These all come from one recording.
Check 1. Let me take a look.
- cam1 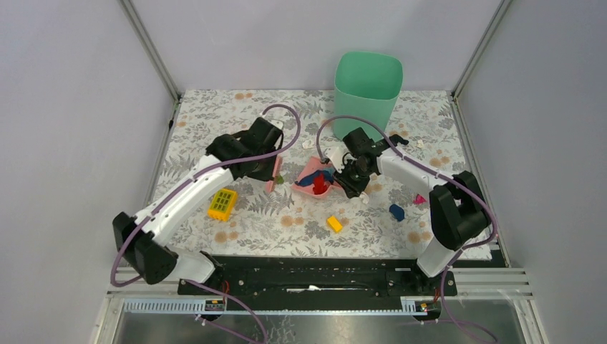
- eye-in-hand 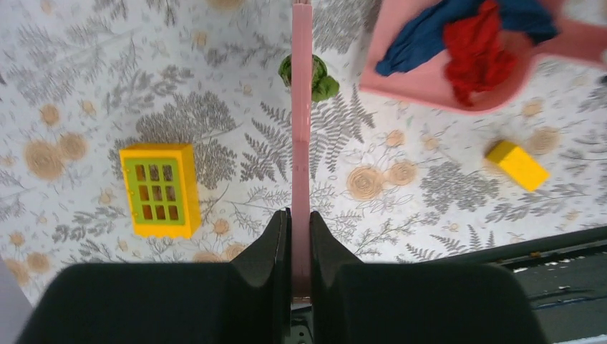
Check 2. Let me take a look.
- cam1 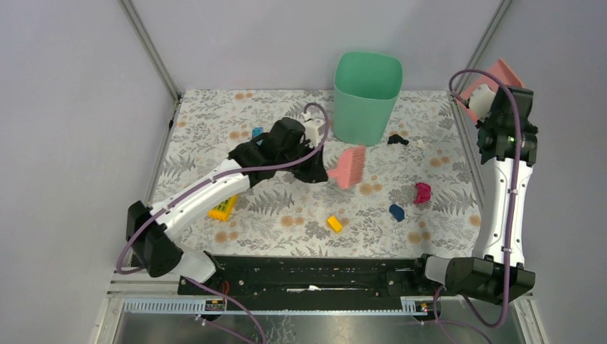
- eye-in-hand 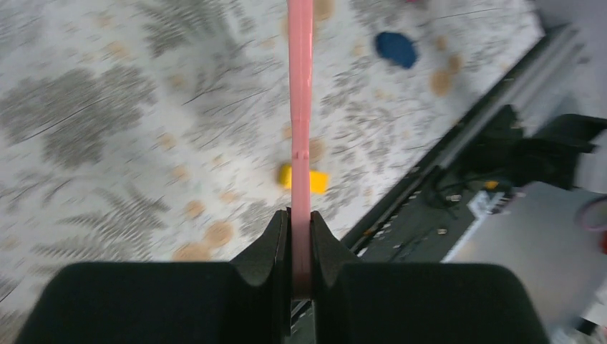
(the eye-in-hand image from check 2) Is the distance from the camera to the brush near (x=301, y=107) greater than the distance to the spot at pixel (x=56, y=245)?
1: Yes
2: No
2
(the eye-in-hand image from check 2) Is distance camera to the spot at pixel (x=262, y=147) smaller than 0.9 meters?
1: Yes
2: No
1
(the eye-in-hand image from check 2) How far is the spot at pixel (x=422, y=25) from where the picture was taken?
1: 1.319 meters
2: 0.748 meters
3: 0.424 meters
3
